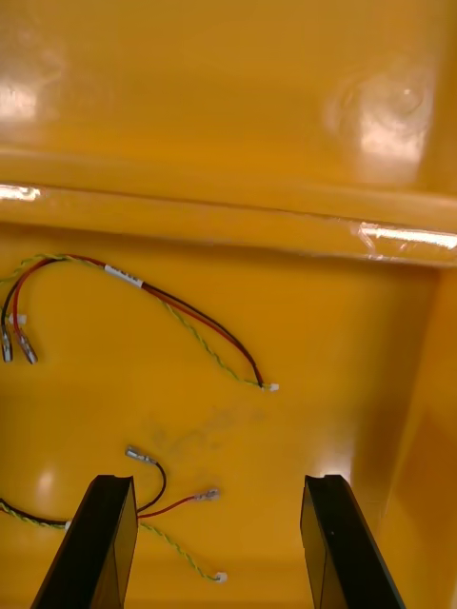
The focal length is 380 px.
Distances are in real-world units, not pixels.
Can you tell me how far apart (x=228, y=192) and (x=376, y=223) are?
65mm

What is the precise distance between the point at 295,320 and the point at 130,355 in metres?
0.105

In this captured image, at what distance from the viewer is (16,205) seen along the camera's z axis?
0.491 ft

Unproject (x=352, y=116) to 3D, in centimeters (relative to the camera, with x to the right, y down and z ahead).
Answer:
(7.6, -10.7, 21.3)

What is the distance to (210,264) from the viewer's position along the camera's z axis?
0.737 feet

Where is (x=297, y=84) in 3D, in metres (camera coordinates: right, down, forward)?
(0.043, -0.122, 0.207)

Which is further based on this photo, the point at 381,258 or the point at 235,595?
the point at 235,595

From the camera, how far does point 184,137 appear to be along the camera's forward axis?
0.208 m

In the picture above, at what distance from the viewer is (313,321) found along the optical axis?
23.8cm

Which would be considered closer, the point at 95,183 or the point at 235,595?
the point at 95,183

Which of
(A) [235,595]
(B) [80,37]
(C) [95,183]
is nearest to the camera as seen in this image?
(C) [95,183]

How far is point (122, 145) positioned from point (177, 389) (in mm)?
149

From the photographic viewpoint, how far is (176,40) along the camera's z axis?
0.647ft

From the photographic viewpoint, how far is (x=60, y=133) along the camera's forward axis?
203 millimetres

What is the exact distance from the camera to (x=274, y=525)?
268 mm

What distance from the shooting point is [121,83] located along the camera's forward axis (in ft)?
0.656

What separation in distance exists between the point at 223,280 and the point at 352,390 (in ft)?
0.377
